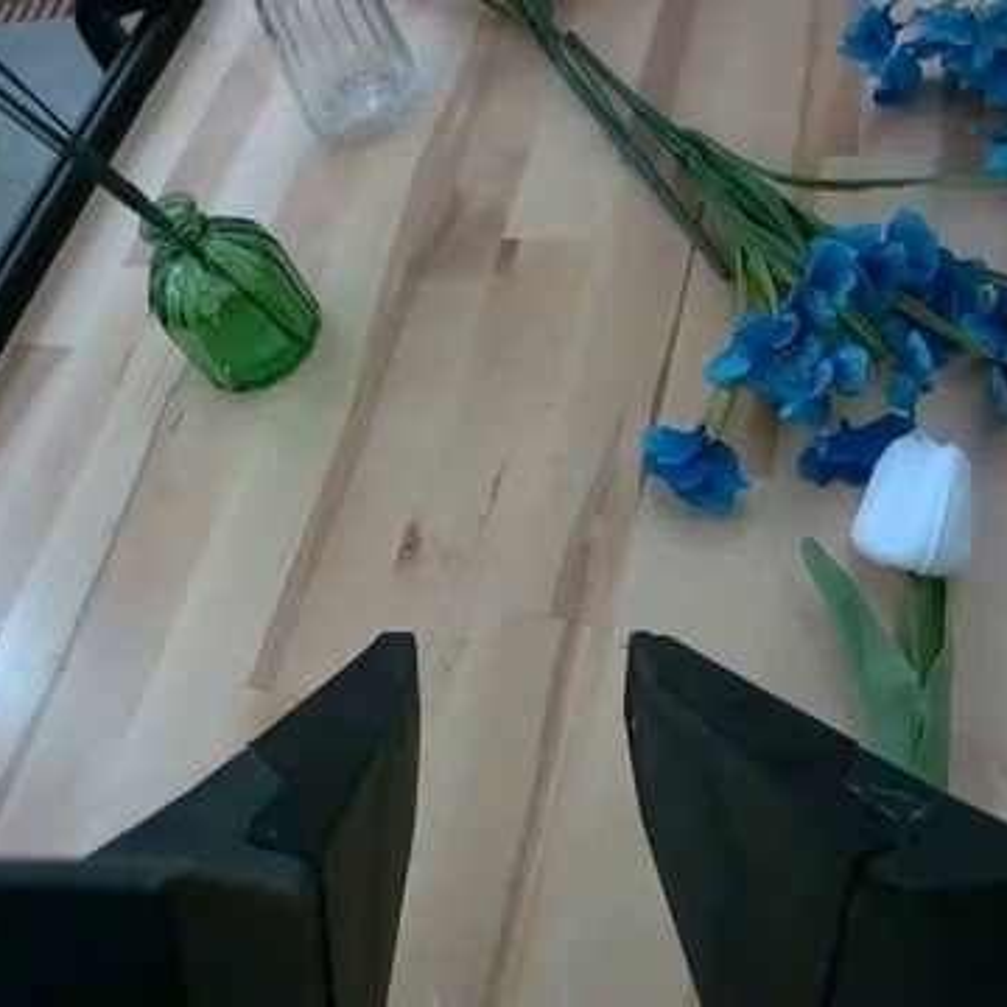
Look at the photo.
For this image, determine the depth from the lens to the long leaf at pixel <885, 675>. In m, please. 0.260 m
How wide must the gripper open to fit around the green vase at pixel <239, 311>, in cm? 5.9 cm
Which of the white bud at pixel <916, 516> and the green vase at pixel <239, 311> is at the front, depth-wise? The white bud
